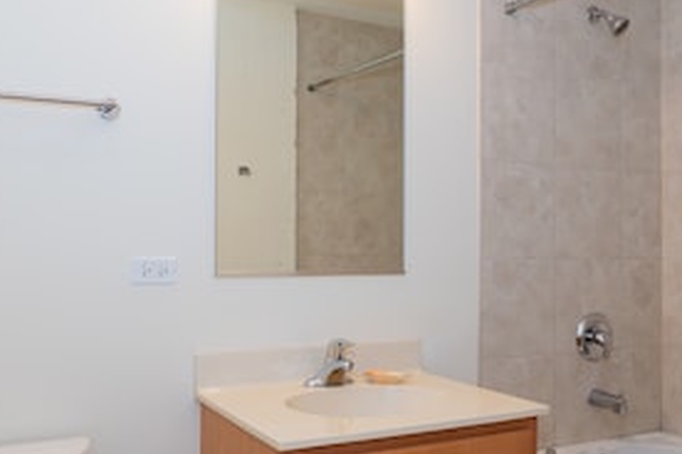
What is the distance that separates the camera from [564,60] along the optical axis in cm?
269

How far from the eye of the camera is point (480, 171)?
249 cm

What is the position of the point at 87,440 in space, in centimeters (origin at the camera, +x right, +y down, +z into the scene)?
(-64, 54, 175)

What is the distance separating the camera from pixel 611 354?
9.11ft

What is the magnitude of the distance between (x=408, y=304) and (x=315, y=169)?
22.4 inches

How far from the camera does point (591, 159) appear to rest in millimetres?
2749

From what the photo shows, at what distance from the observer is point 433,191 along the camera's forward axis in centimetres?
241

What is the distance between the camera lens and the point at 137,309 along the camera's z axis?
75.8 inches

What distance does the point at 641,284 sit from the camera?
287 centimetres

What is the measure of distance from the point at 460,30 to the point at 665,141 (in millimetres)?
1107

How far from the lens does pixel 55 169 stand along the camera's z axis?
1.83m

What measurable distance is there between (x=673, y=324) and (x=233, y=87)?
2.07 m

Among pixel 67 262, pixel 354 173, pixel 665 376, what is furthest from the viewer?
pixel 665 376

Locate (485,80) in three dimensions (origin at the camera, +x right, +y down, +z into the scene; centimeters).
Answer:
(52, -53, 251)

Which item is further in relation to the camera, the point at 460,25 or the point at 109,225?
the point at 460,25

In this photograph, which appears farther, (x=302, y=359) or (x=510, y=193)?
(x=510, y=193)

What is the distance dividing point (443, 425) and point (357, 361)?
564 millimetres

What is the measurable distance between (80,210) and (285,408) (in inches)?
29.9

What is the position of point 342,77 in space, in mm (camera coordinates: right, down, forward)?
(4, -490, 2272)

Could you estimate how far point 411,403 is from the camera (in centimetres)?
203

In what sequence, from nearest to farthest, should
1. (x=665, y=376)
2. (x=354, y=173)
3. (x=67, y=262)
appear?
1. (x=67, y=262)
2. (x=354, y=173)
3. (x=665, y=376)

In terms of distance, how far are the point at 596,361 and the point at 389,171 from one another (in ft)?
3.88

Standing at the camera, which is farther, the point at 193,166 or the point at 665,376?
the point at 665,376
